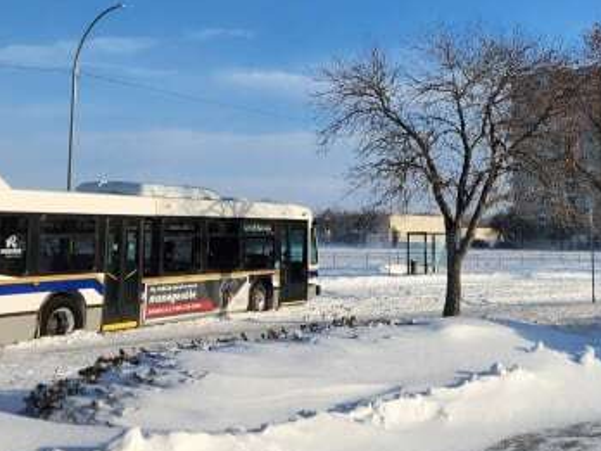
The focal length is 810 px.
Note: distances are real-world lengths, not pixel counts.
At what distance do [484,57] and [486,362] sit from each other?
11670mm

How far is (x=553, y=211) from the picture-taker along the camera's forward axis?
23.4 meters

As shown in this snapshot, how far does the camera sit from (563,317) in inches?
831

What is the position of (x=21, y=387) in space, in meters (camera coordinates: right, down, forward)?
(-3.58, 2.09, 10.80)

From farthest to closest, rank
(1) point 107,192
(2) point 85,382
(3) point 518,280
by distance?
(3) point 518,280 > (1) point 107,192 > (2) point 85,382

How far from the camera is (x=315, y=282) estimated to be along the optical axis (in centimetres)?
2440

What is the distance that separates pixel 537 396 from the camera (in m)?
9.62

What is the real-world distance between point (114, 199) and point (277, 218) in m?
6.15

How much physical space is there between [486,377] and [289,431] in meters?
3.26

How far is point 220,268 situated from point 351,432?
13.2 meters

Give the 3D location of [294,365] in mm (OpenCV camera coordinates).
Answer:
(-62, 1665, 9763)

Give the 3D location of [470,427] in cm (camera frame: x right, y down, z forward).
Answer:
(176, 209, 835)

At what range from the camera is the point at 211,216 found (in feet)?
65.7

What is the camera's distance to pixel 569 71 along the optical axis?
72.1 ft

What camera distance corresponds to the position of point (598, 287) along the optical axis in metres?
33.5

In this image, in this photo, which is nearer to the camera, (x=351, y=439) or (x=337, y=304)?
(x=351, y=439)

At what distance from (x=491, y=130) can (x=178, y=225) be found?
812 cm

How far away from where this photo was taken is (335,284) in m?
32.2

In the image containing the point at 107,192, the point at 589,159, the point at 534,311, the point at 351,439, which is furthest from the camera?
the point at 589,159

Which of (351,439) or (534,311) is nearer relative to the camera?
(351,439)

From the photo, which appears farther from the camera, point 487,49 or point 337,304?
point 337,304

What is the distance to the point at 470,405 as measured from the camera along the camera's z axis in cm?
884

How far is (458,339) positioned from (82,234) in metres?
8.36
